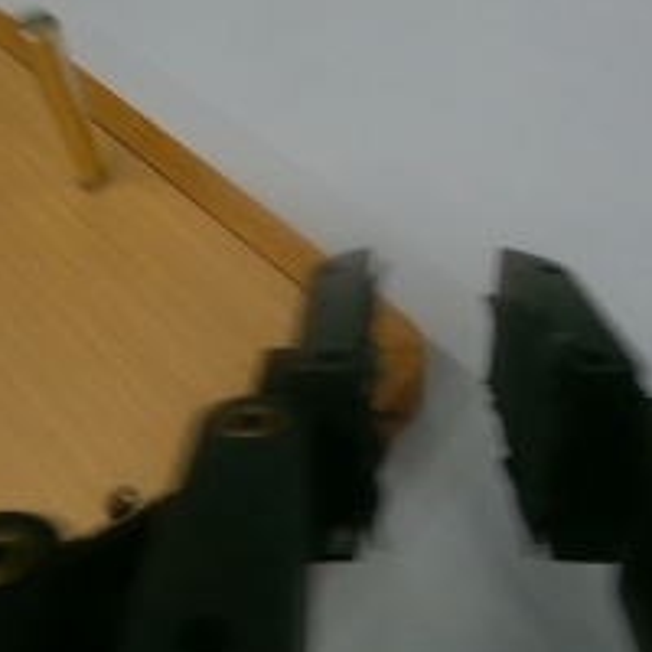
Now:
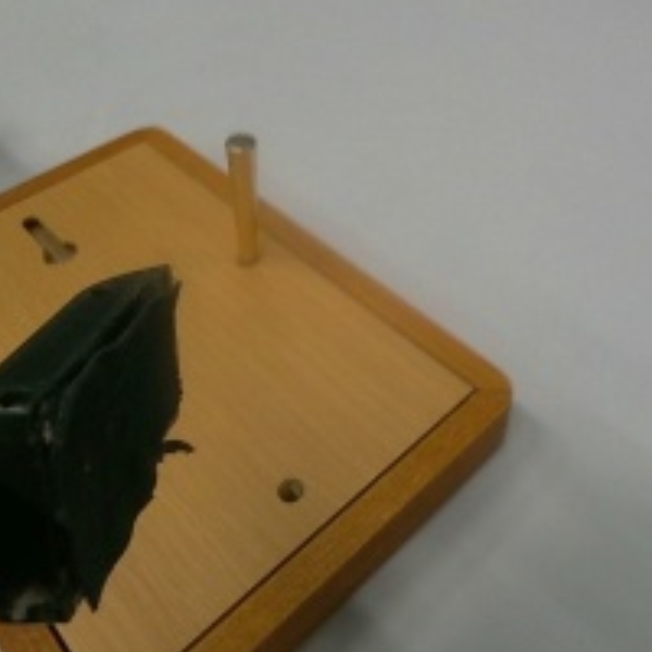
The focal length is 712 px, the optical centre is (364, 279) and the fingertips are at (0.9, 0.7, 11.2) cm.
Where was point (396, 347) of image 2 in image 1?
[274, 293]
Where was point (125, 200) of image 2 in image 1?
out of view
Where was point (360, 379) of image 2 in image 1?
[223, 341]
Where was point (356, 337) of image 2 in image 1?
[224, 282]
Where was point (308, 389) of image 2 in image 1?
[155, 358]
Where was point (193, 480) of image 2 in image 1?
out of view
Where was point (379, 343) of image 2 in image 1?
[253, 290]
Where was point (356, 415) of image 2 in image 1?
[215, 391]
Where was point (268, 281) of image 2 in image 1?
[118, 211]
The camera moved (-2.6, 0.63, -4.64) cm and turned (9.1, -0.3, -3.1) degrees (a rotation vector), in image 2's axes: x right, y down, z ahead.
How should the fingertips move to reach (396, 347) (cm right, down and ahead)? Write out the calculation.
Same point in image 1: (274, 293)
Lens distortion: small
Without the rotation = (274, 293) rotated by (-9.1, 0.3, 3.1) degrees = (273, 402)
Shift in x = 273 − 396 = -123 px
Pixels from centre = 273 − 364 = -91 px
Depth = (focal length × move right − pixels from centre × move ahead) / shift = (712 × (-2.6) − (-91) × (-4.64)) / (-123) = (-1851.2 − 422.24) / (-123) = -2273.44 / (-123) = 18.5 cm
Right of the camera = (x − centre x) × depth / focal length = (396 − 364) × 18.5 / 712 = 0.8 cm
Down from the camera = (y − centre y) × depth / focal length = (347 − 279) × 18.5 / 712 = 1.8 cm
Offset = (right, down, depth) − fingertips = (0.8, 1.8, 18.5) − (0.9, 0.7, 11.2) = (-0.1, 1.1, 7.3) cm
Is that point where the fingertips would close? no
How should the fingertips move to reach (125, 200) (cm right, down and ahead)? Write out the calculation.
Same point in image 1: out of view, so can't triangulate
Estimated depth ≈ 23.1 cm
Right of the camera = (x − centre x) × depth / focal length = (125 − 364) × 23.1 / 712 = -7.8 cm
Down from the camera = (y − centre y) × depth / focal length = (200 − 279) × 23.1 / 712 = -2.6 cm
Offset = (right, down, depth) − fingertips = (-7.8, -2.6, 23.1) − (0.9, 0.7, 11.2) = (-8.7, -3.3, 11.9) cm
Is that point where the fingertips would close? no
